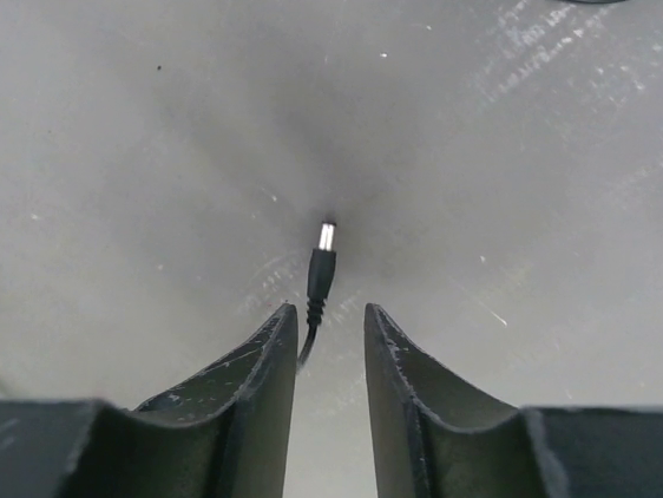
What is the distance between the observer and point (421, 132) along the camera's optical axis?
5.63 inches

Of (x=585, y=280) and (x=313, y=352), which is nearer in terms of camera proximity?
(x=585, y=280)

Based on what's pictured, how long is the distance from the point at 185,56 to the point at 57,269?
4.05 inches

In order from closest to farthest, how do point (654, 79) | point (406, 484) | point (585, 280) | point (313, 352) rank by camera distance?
point (406, 484) < point (654, 79) < point (585, 280) < point (313, 352)

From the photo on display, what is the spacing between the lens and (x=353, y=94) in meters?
0.143

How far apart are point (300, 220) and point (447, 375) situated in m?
0.086

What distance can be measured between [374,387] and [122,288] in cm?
11.8

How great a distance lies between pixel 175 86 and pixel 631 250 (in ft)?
0.514

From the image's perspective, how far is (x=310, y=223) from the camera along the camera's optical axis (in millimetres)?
160

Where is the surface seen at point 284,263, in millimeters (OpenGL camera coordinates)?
(-17, -5, -167)

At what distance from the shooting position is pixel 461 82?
13.6 centimetres

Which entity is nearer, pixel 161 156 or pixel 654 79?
pixel 654 79

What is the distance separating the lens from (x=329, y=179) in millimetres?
154

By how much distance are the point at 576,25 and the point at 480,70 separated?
0.027 metres

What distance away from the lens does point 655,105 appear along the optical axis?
0.128 metres

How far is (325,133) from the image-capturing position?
14.9 cm

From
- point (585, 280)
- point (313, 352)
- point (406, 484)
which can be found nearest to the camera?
point (406, 484)

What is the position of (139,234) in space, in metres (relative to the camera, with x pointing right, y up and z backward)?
(-0.072, 0.006, -0.175)

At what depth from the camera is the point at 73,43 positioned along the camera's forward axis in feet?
0.508

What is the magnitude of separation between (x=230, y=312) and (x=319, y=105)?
84 mm

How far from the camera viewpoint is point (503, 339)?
0.529ft

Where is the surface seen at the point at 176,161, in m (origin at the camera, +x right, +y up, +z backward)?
(-0.054, 0.031, -0.162)

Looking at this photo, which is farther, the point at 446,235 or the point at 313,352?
the point at 313,352
